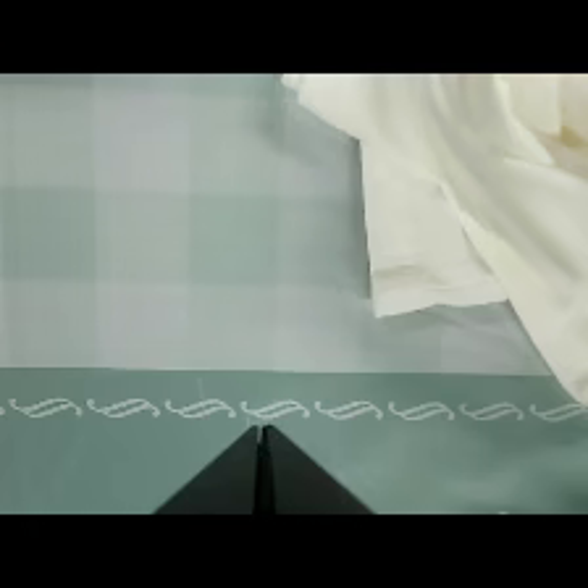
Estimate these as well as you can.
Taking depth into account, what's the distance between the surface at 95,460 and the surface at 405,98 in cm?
about 21.9 cm
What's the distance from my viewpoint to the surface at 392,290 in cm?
about 28.4 cm
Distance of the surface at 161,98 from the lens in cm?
about 25.8 cm
